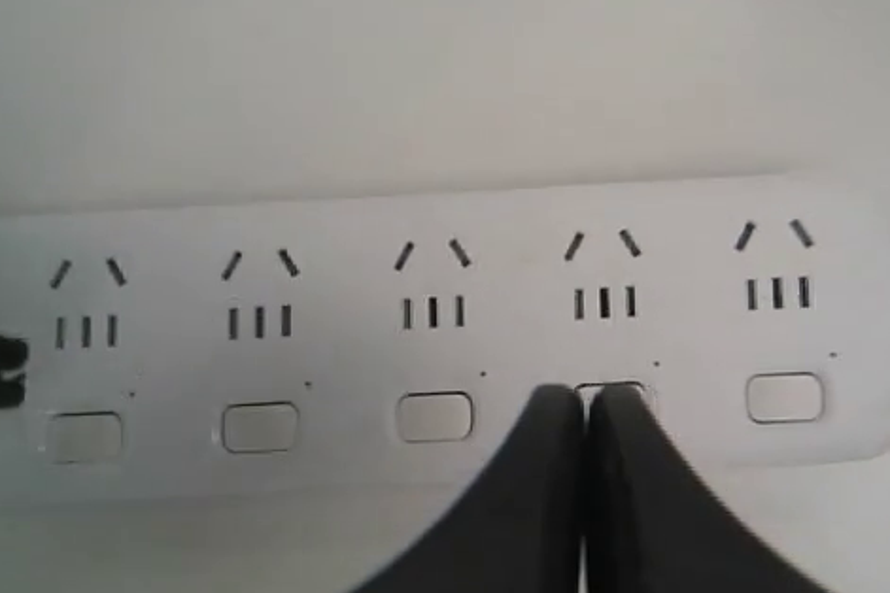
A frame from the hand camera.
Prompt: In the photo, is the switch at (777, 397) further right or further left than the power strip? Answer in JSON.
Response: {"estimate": "right"}

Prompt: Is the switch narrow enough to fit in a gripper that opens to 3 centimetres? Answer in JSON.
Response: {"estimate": true}

